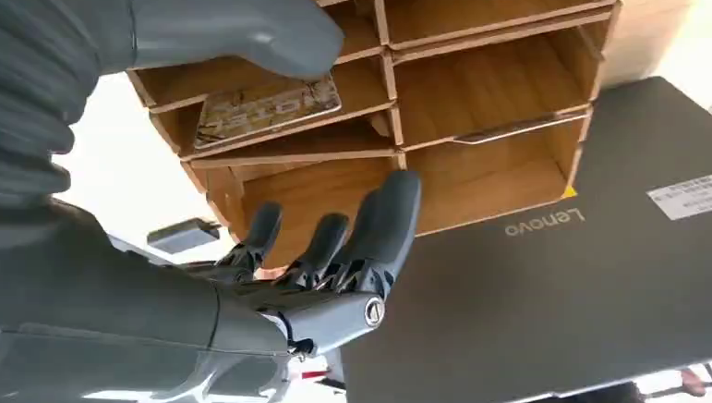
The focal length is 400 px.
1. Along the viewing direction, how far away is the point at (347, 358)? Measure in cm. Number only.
28.9
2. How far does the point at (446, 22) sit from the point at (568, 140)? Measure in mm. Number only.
109
